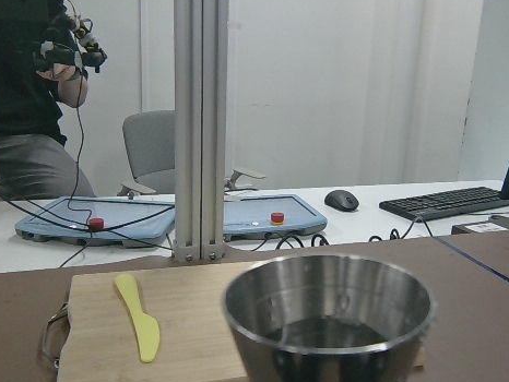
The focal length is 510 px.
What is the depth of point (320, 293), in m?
0.142
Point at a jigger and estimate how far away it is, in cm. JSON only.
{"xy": [328, 327], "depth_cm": 14.3}
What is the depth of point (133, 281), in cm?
57.7
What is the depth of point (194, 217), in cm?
66.6
